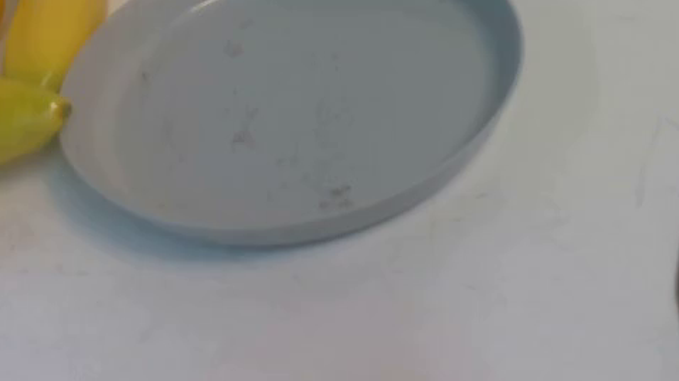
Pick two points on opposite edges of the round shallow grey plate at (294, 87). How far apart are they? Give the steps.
True size ~ 18.7 cm
Opposite edges: (62, 136), (521, 44)
Size in pixels = sqrt((521 - 62)**2 + (136 - 44)**2) = 468 px
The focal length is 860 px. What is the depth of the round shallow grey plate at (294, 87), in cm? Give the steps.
Depth = focal length * true size / size in pixels = 860 * 18.7 / 468 = 34.4 cm
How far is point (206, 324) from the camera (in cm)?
27.9
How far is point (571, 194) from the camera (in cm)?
30.6
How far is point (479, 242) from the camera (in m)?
0.29
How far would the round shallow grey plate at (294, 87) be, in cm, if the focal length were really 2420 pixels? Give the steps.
Depth = focal length * true size / size in pixels = 2420 * 18.7 / 468 = 96.7 cm
